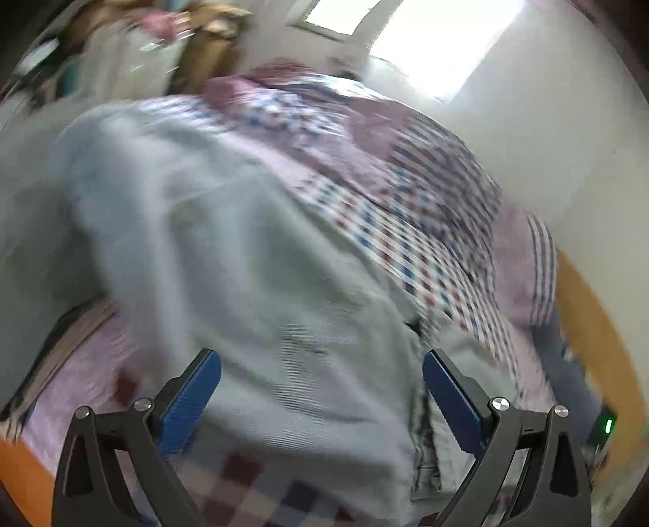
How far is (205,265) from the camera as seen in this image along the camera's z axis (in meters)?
0.142

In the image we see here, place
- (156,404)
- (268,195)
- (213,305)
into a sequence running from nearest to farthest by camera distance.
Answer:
1. (156,404)
2. (213,305)
3. (268,195)

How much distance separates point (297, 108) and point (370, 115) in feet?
0.909

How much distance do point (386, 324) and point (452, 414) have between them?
154mm

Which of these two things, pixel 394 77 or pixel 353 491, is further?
pixel 394 77

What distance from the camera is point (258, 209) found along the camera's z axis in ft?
0.634

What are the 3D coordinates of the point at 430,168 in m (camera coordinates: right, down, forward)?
(0.391, -0.400, 0.758)

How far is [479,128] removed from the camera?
0.960 metres

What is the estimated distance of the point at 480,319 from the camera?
50.1 cm

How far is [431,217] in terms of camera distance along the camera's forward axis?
69.5 cm

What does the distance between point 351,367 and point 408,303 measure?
0.518 feet

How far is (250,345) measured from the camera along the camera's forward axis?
14.5cm

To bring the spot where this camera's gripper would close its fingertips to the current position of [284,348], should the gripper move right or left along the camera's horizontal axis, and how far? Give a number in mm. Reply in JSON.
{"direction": "left", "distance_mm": 23}

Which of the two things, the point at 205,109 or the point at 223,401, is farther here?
the point at 205,109

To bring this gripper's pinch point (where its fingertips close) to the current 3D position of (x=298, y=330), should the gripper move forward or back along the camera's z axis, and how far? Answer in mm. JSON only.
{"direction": "forward", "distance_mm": 42}

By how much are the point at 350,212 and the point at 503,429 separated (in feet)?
1.554

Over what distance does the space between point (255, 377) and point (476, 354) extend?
1.005 feet

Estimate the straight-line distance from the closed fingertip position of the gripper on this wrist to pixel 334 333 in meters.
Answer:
0.061

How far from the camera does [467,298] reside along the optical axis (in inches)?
20.87

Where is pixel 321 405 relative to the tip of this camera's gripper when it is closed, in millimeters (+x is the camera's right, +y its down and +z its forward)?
(1, 45, 18)

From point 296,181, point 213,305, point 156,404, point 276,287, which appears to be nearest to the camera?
point 156,404

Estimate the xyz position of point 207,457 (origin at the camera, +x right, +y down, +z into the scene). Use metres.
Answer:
(-0.072, 0.113, 0.118)

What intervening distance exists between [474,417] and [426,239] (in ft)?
2.163

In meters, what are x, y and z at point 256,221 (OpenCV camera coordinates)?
(-0.050, -0.046, 0.187)

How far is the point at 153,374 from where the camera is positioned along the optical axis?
129 mm

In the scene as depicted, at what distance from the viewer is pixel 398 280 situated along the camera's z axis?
0.400 m

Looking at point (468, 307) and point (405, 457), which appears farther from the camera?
point (468, 307)
